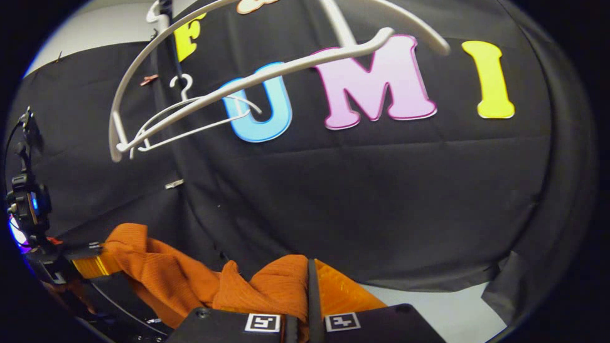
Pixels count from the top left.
> Am I right that the point at [429, 152] is closer to the camera than the point at [238, 66], or not? Return a boolean.
true
> how much deeper in the frame is the point at [230, 180] than the point at [219, 60]
Measure in cm. No need to be exact.
25
> Work out how far the point at [235, 220] is from the camera's viewpoint. Measure in cm. No need to be exact.
103
> Which has the larger distance to the camera, the point at [265, 84] or the point at [400, 301]?
point at [400, 301]
